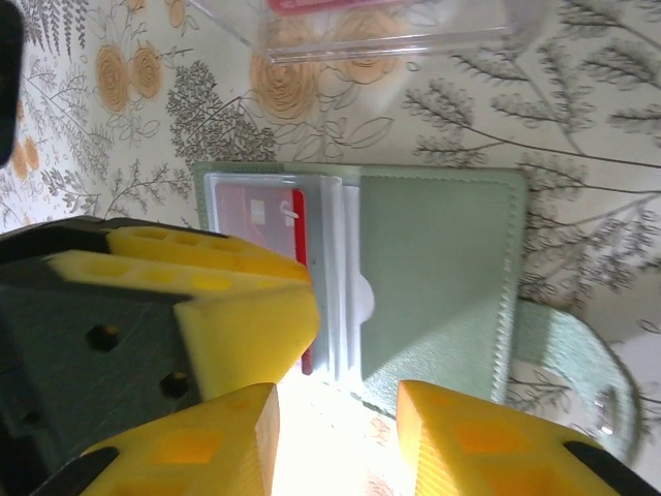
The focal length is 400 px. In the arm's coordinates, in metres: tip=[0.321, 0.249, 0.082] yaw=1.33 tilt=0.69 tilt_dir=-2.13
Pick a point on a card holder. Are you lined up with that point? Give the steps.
Card holder: pixel (439, 269)
Spot straight below the gripper: (446, 315)
Offset right in the picture ≈ -0.004 m
Offset up in the picture ≈ 0.017 m
Picture right, in the arm's axes = (cos(yaw), sin(yaw)) = (cos(1.33), sin(1.33)) = (0.238, 0.971)
Picture up, in the arm's axes = (-sin(yaw), cos(yaw)) = (-0.971, 0.238)
Move = offset right × picture right + offset up × picture up = -0.004 × (0.238, 0.971) + 0.017 × (-0.971, 0.238) = (-0.017, 0.000) m
Goal = tip + move = (0.321, 0.249) + (-0.017, 0.000) = (0.304, 0.249) m
Length of the move = √((-0.017)² + 0.000²) = 0.017 m
Lined up (within 0.02 m)? 0.017 < 0.02, so yes
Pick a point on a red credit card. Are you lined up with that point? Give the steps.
Red credit card: pixel (298, 219)
Spot straight below the gripper: (446, 315)
Offset right in the picture ≈ -0.062 m
Offset up in the picture ≈ 0.030 m
Picture right, in the arm's axes = (cos(yaw), sin(yaw)) = (cos(1.33), sin(1.33)) = (0.238, 0.971)
Picture up, in the arm's axes = (-sin(yaw), cos(yaw)) = (-0.971, 0.238)
Move = offset right × picture right + offset up × picture up = -0.062 × (0.238, 0.971) + 0.030 × (-0.971, 0.238) = (-0.044, -0.053) m
Goal = tip + move = (0.321, 0.249) + (-0.044, -0.053) = (0.277, 0.196) m
Length of the move = √((-0.044)² + (-0.053)²) = 0.069 m
Lined up (within 0.02 m)? 0.069 ≥ 0.02, so no
